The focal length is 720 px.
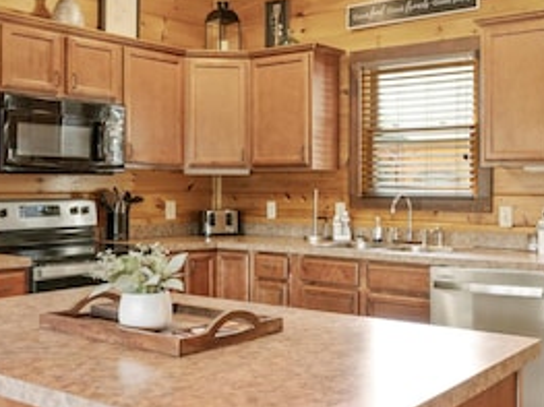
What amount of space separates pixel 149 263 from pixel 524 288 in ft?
6.96

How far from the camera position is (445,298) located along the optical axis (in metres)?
3.55

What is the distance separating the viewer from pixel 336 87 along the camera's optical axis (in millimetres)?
4786

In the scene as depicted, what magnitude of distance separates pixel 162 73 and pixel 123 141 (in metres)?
0.59

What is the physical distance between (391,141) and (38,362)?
3.39 m

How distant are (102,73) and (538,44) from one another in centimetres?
252

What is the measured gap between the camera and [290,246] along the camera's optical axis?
4.35m

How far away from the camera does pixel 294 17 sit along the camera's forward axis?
16.6ft

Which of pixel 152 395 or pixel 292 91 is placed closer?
pixel 152 395

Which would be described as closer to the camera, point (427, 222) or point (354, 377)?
point (354, 377)

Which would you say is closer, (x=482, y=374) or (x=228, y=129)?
(x=482, y=374)

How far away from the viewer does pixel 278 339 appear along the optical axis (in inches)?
70.1

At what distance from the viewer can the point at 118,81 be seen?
14.7 ft

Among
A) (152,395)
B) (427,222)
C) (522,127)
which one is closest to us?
(152,395)

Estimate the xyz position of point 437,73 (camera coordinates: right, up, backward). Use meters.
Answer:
(1.03, 0.81, -4.37)

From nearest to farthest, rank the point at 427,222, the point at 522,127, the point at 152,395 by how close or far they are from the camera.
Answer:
the point at 152,395, the point at 522,127, the point at 427,222

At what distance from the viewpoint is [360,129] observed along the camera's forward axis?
4.69 m

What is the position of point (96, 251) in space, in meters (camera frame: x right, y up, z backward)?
(-1.01, -0.28, -4.31)

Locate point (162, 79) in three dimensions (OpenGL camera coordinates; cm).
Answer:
(-70, 81, -474)

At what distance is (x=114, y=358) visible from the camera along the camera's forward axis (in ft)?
5.20

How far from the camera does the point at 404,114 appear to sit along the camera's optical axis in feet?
14.9

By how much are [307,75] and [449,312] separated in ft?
6.07

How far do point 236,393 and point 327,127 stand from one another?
3538 millimetres
